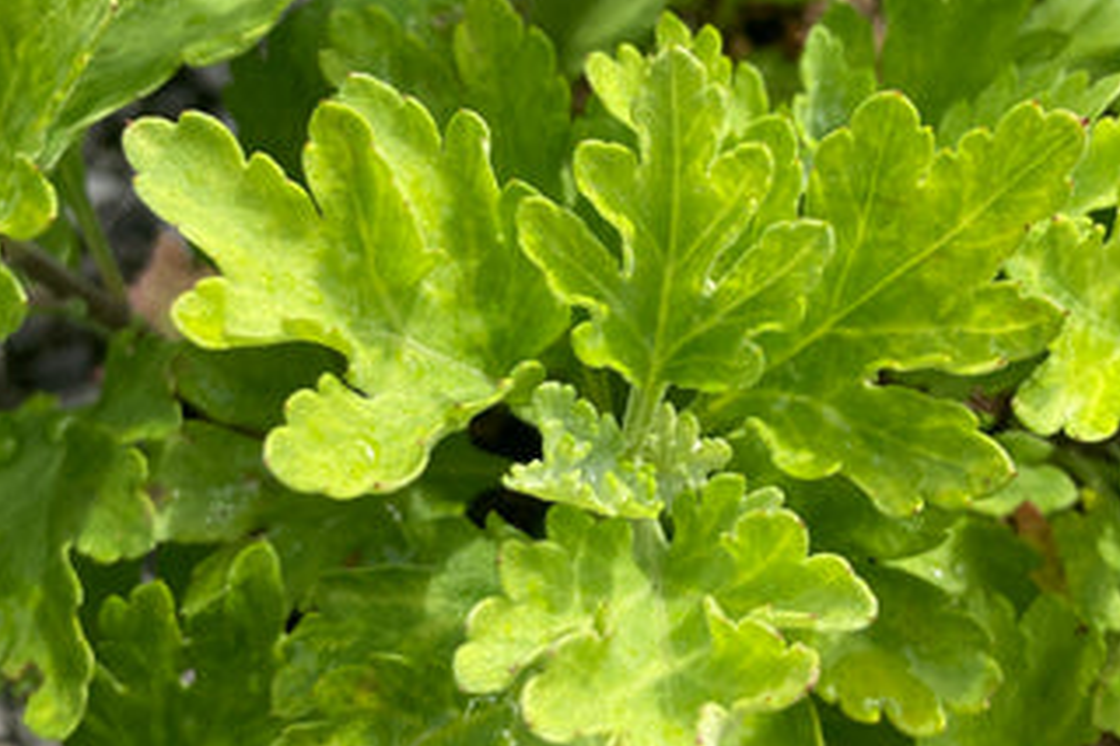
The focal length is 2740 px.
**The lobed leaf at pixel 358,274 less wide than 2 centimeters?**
No.

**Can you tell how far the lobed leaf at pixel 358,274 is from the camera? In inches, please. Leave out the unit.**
9.3

